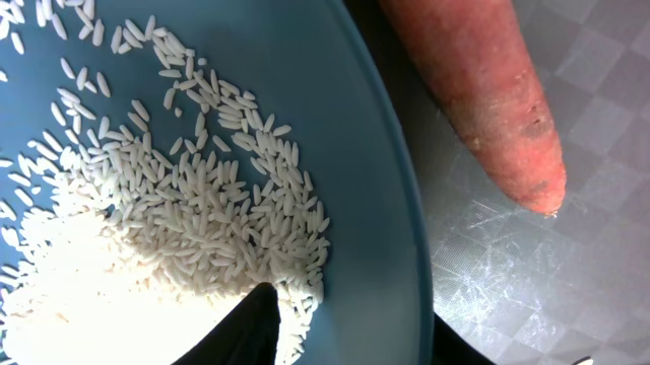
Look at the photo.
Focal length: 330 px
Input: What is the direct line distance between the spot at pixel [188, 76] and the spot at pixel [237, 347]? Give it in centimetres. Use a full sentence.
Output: The segment joining the spot at pixel [188, 76] and the spot at pixel [237, 347] has a length of 6.9cm.
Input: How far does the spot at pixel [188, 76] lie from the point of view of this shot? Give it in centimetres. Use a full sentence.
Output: The spot at pixel [188, 76] appears at a camera distance of 8.9cm.
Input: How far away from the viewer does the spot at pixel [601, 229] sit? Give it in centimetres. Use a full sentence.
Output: The distance between the lens and the spot at pixel [601, 229] is 9.7cm.
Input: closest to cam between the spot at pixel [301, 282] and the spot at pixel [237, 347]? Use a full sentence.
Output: Between the spot at pixel [301, 282] and the spot at pixel [237, 347], the lens is nearest to the spot at pixel [237, 347].
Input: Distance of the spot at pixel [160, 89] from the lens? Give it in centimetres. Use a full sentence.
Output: The range from the camera to the spot at pixel [160, 89] is 9.1cm.
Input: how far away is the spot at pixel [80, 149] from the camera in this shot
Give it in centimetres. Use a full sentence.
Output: From the look of it, the spot at pixel [80, 149] is 9.8cm from the camera.
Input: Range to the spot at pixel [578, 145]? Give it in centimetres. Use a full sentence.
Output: The spot at pixel [578, 145] lies at roughly 9.1cm from the camera.
